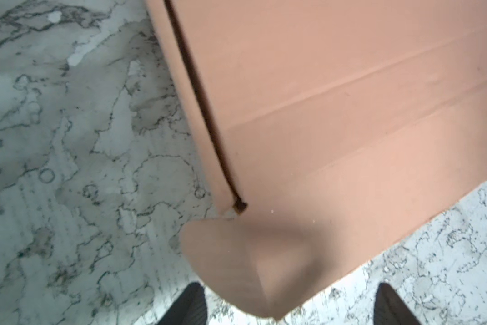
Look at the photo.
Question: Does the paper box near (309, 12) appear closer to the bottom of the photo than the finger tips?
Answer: no

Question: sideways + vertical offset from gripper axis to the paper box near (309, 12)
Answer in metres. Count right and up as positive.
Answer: 0.009, 0.073

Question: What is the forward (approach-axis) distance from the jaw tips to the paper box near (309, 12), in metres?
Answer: 0.048

